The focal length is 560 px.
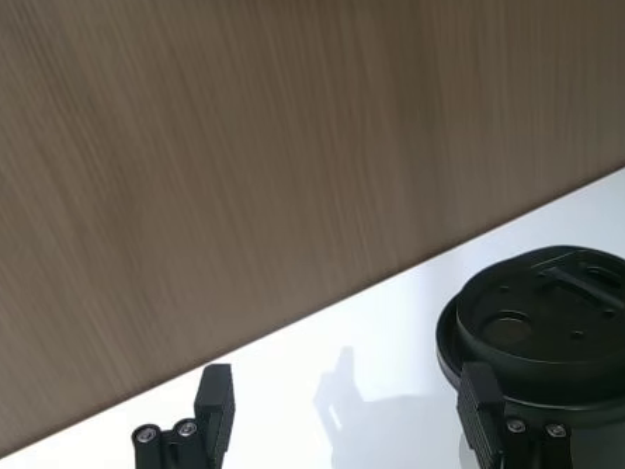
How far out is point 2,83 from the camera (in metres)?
0.294

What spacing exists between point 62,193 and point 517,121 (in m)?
0.348

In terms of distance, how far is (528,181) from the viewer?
484 mm

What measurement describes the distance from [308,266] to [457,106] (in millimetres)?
168

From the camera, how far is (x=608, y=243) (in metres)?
0.414

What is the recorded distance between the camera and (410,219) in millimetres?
435

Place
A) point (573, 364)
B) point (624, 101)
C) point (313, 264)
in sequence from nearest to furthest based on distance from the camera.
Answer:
point (573, 364), point (313, 264), point (624, 101)

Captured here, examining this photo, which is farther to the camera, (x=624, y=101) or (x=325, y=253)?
(x=624, y=101)

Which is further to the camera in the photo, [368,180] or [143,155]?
[368,180]

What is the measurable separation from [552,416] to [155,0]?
29.1cm

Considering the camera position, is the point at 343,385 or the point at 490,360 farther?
the point at 343,385

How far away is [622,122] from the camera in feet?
1.728

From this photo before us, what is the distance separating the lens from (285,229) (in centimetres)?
38.7

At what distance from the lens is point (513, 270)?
0.680ft

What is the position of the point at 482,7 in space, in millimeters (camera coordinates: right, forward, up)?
(126, 411, 168)

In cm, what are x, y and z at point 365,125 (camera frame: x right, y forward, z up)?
(3.8, 39.4, 7.7)

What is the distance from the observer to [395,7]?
37.9cm

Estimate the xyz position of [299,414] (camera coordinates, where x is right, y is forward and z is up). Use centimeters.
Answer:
(-0.7, 32.5, -10.7)

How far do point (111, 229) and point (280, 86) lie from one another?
138 mm

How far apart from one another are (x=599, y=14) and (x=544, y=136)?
4.39 inches

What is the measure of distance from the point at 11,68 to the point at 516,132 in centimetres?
36.6

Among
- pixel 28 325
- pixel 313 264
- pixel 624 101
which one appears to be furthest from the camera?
pixel 624 101

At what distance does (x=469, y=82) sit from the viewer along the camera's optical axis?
42.4 cm
